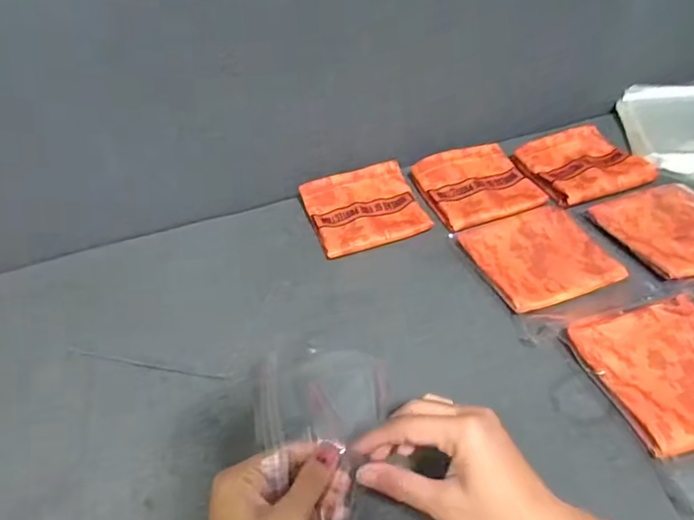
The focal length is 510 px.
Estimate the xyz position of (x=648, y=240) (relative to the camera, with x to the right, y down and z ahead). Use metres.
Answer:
(0.312, -0.020, 0.533)

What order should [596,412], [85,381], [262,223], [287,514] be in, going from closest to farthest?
[287,514] < [596,412] < [85,381] < [262,223]

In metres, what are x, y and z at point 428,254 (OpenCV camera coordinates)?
(0.088, -0.006, 0.555)

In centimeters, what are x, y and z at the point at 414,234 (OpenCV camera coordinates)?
(7.5, -2.8, 57.3)

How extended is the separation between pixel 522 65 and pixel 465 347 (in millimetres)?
411

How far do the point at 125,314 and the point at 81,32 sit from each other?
17.13 inches

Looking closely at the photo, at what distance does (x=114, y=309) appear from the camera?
1.716 feet

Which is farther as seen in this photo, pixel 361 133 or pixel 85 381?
pixel 361 133

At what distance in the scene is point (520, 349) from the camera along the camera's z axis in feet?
1.47

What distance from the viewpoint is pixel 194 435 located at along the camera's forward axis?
41.8 cm

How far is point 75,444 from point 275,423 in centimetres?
19.8

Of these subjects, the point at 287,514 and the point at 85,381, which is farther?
the point at 85,381

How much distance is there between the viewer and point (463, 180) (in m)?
0.63

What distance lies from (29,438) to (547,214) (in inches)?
21.37

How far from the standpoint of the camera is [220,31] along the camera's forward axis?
30.67 inches

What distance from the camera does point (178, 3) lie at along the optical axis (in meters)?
0.75

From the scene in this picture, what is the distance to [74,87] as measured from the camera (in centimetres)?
71.6

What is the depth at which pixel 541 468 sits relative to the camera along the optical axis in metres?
0.39

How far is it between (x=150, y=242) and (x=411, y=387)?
0.34 meters

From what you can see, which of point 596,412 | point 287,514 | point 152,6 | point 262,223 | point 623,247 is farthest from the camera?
point 152,6

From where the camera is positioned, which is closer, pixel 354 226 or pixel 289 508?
pixel 289 508

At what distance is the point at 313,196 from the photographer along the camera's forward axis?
2.003ft

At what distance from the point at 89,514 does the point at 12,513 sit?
0.06 m
